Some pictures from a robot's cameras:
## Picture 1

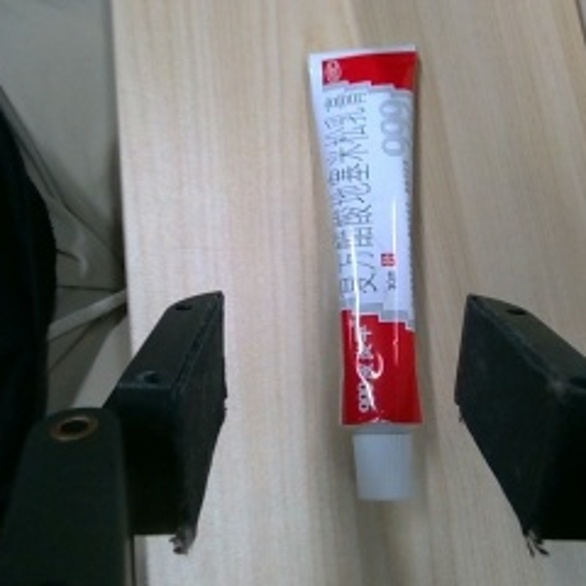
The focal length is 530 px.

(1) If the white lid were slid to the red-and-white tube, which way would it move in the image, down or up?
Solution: Up.
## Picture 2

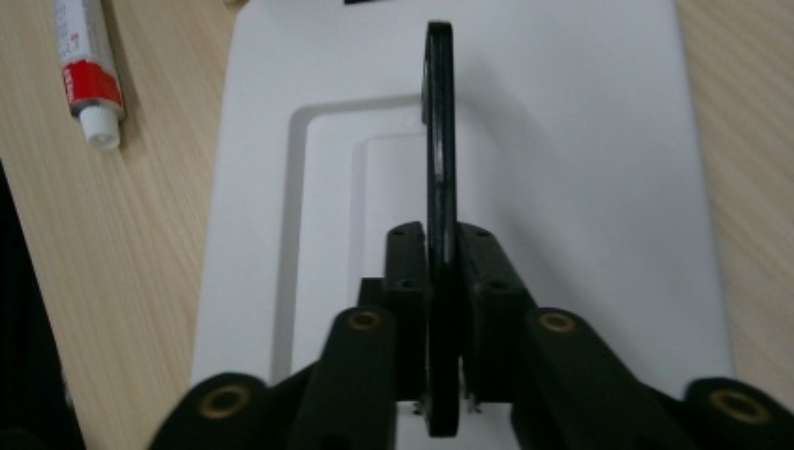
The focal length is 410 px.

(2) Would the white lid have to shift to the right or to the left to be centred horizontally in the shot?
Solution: Right.
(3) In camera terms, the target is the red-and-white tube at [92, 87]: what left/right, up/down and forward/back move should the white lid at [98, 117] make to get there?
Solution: 4 millimetres left, 15 millimetres up, 2 millimetres forward.
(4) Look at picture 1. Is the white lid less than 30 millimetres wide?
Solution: Yes.
